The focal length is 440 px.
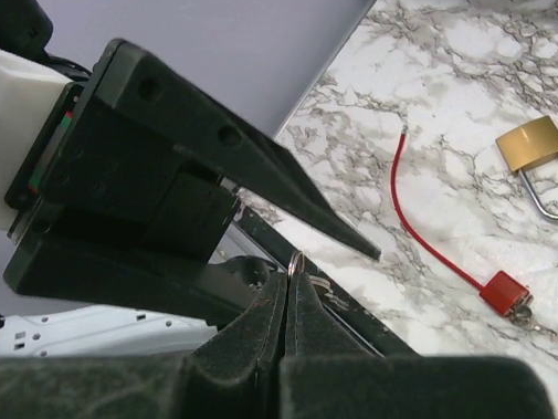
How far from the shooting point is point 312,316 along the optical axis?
10.1 cm

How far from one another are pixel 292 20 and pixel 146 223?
59.3 cm

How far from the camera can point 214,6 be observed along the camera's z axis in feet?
1.965

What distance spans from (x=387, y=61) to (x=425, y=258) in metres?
0.304

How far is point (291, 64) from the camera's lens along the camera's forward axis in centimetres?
70.9

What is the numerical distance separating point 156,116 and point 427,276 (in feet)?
1.270

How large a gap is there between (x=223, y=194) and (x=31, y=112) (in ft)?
0.231

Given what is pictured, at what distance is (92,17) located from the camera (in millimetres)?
525

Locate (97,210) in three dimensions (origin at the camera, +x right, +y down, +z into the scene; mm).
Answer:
(-61, 1, 152)

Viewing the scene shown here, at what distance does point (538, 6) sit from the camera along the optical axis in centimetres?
50.5

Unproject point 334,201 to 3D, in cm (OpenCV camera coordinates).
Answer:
(7.4, -1.0, 57.6)

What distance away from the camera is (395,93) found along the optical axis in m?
0.586

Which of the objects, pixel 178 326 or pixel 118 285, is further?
pixel 178 326

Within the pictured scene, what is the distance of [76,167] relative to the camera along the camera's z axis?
0.468 ft

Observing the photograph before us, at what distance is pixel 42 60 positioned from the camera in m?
0.203

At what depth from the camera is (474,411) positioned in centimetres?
3.1

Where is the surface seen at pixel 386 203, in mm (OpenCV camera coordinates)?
(132, -7, 526)

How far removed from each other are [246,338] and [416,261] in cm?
41.7

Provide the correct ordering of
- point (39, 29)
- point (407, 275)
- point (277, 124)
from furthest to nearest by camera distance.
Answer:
1. point (277, 124)
2. point (407, 275)
3. point (39, 29)

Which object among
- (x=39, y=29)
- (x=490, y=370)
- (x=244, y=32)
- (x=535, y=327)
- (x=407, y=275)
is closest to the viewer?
(x=490, y=370)

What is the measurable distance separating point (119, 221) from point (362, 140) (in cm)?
47.2

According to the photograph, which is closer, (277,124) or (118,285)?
(118,285)

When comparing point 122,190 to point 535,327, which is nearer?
point 122,190
